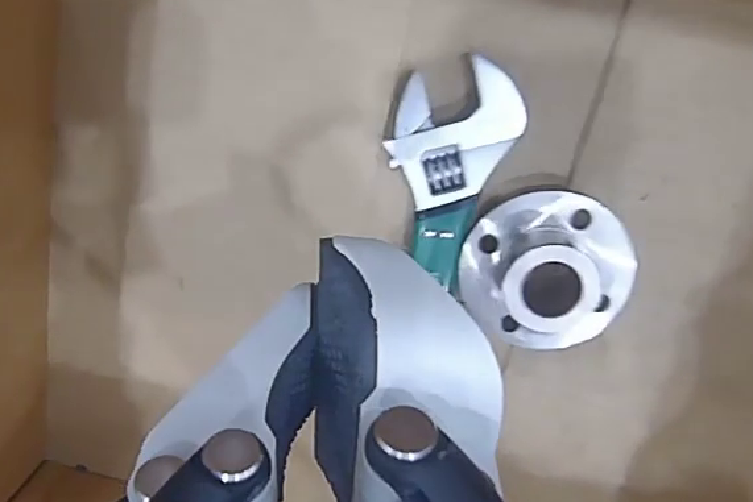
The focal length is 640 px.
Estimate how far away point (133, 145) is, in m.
0.219
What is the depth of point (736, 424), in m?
0.230
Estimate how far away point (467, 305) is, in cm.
21.7
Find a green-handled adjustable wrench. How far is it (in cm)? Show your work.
Position in the image: (447, 165)
Edges: (388, 138), (486, 181)
Apparent size = √((486 − 388)² + (181 − 138)²) = 107 px
Real size ≈ 3.4 cm
Distance = focal length × real size ÷ apparent size = 640 × 3.4 ÷ 107 = 20.3 cm
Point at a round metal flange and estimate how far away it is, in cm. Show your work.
Position in the image: (546, 266)
Edges: (458, 269), (636, 269)
Apparent size = 636 − 458 = 178 px
Real size ≈ 5.7 cm
Distance = focal length × real size ÷ apparent size = 640 × 5.7 ÷ 178 = 20.5 cm
